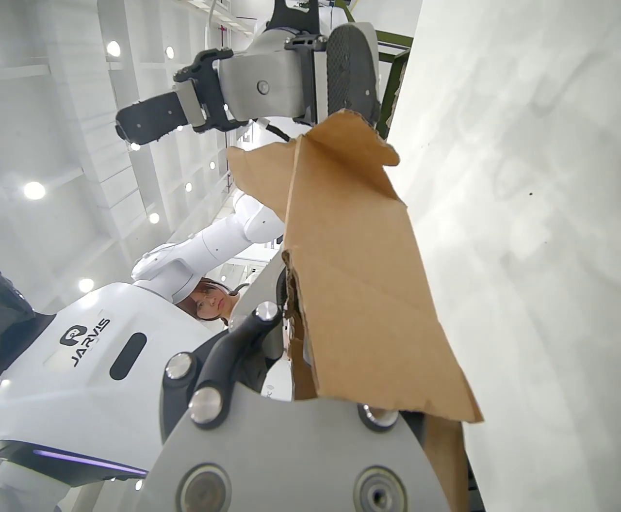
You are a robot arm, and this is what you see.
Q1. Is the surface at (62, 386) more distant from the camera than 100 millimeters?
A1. yep

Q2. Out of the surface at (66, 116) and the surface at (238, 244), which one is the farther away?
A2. surface at (66, 116)

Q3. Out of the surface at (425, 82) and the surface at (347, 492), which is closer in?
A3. surface at (347, 492)

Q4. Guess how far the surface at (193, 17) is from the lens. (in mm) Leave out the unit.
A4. 4830

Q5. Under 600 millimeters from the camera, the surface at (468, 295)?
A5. yep

